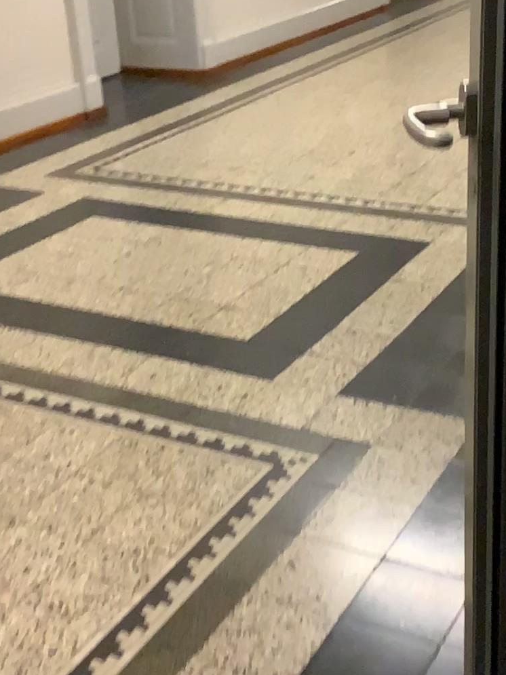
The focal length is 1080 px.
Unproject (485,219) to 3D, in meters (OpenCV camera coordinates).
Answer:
(0.29, -0.15, 1.34)

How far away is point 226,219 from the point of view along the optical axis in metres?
4.28

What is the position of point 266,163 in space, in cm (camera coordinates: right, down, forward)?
(6, -80, 495)

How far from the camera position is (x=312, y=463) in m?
2.59

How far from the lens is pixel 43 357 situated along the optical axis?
3225 millimetres

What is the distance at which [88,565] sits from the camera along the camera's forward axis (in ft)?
7.51

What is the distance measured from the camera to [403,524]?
91.6 inches

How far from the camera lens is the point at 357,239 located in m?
3.98

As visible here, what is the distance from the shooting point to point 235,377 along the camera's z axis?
3.04 m

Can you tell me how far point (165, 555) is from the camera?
2298mm

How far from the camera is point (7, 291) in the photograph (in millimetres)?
3726

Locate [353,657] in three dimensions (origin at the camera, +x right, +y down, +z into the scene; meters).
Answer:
(0.18, 0.57, 1.97)
